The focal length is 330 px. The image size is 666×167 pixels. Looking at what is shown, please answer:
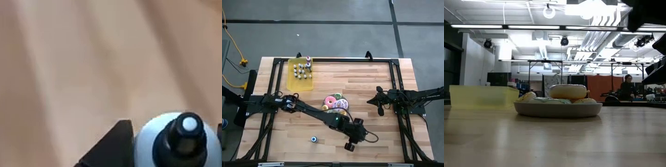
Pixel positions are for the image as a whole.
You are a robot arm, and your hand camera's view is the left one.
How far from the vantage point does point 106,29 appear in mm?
250

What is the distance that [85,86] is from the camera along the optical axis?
0.233 meters

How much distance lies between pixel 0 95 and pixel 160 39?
118 mm

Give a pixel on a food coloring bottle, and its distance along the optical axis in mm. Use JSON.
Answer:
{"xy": [174, 165], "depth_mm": 86}

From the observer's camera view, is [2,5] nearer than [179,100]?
No

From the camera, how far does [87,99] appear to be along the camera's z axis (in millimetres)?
229

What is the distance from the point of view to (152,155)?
0.092 meters

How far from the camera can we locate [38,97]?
233mm

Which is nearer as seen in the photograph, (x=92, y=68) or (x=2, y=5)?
(x=92, y=68)

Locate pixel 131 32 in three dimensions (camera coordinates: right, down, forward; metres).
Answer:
(0.016, -0.038, 0.247)

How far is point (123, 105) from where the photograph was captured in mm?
225

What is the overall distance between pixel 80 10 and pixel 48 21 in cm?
2.5

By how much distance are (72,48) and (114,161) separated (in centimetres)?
17.7

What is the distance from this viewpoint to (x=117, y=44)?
0.244m

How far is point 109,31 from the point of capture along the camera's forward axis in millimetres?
249

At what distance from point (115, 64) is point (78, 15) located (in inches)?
2.00

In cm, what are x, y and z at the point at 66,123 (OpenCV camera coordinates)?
(-2.8, 2.6, 22.4)
